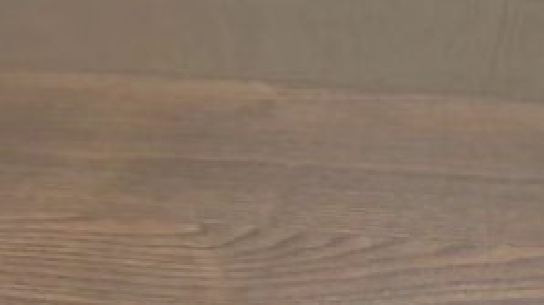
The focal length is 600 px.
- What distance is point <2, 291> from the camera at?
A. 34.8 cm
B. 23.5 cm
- A. 34.8 cm
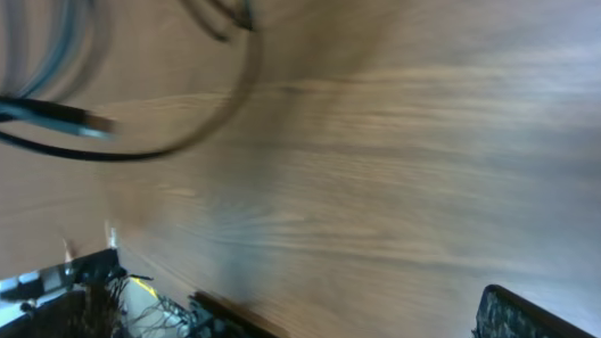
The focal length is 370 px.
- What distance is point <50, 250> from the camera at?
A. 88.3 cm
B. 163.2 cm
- A. 88.3 cm
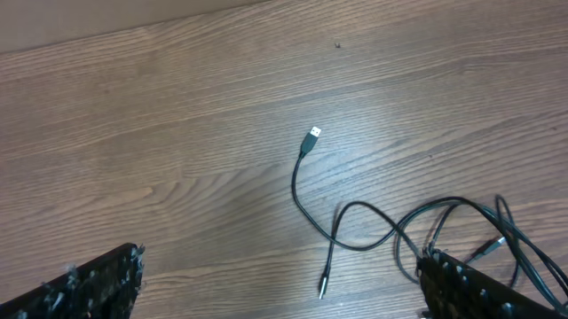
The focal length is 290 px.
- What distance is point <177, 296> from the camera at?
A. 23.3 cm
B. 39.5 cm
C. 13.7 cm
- B. 39.5 cm
